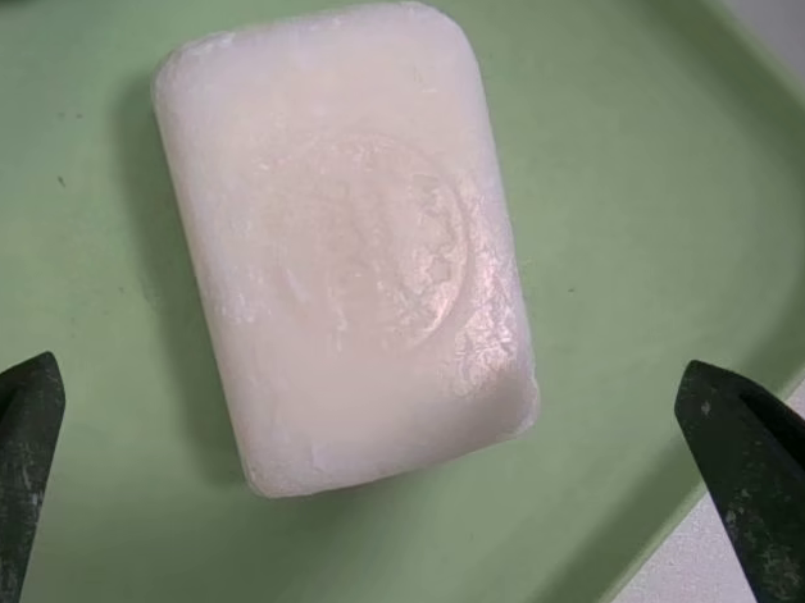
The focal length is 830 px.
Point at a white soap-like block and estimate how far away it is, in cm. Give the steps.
Location: (344, 245)
Edges: (301, 16), (400, 474)
Apparent size = √((400 − 301)² + (474 − 16)²) = 469 px
Physical size ≈ 8.4 cm
Distance from the camera = focal length × physical size ÷ apparent size = 830 × 8.4 ÷ 469 = 14.9 cm
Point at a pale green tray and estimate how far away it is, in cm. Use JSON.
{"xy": [30, 206], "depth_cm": 17.0}
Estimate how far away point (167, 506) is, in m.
0.178
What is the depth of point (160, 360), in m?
0.175
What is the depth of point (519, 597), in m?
0.188
